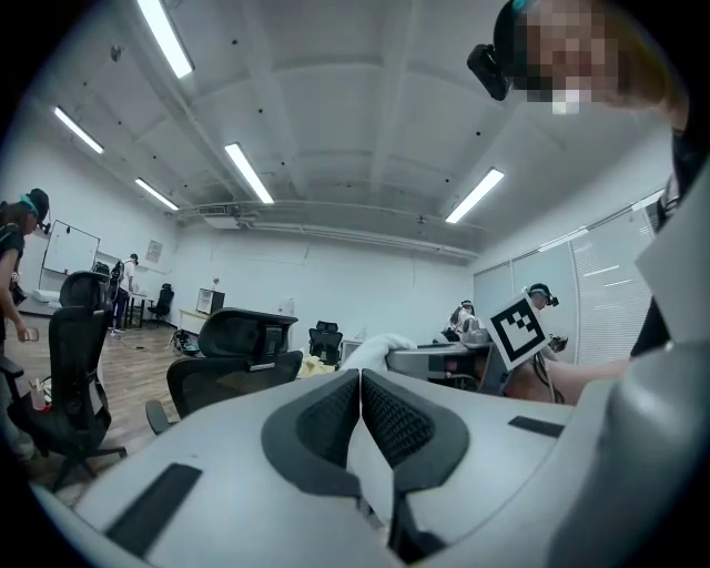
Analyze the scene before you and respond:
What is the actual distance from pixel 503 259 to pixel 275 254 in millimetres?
5081

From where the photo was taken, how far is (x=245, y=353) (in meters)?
0.479

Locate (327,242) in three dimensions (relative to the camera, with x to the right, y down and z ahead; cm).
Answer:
(-69.6, -104.8, 396.3)

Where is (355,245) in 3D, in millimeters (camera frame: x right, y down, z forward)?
(-23, -958, 3962)

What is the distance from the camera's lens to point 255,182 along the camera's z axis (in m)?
2.127

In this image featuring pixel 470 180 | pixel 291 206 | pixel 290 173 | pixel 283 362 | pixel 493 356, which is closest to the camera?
pixel 493 356

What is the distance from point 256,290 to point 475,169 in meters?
5.197

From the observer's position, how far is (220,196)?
3.255 metres

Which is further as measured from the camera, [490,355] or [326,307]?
[326,307]

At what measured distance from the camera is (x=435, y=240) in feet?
12.291

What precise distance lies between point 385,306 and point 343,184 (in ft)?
9.504

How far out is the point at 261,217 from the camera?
367.4 centimetres

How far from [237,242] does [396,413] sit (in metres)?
5.118

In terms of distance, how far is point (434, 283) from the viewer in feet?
12.643

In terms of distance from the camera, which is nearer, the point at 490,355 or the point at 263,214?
the point at 490,355

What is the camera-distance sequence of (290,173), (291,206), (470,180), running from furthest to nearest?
(291,206) → (290,173) → (470,180)

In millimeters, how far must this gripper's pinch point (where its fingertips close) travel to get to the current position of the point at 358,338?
3653

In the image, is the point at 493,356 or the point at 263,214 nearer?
the point at 493,356

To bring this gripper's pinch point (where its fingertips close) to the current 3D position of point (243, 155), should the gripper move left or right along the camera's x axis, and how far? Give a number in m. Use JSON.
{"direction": "left", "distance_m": 1.476}

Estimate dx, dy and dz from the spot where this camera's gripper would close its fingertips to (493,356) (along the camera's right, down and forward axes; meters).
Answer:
(0.148, 0.028, 0.042)

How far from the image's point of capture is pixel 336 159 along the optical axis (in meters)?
2.711

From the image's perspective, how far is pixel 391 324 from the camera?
3.682m

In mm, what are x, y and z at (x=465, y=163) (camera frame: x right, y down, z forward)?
(1931, -2167, 2274)

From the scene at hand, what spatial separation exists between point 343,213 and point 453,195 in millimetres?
2513

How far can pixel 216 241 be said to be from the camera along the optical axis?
3849 mm

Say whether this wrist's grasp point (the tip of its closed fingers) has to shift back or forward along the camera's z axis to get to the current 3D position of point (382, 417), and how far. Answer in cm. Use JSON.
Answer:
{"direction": "back", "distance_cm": 2.9}

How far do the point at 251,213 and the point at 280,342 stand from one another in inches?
165.92
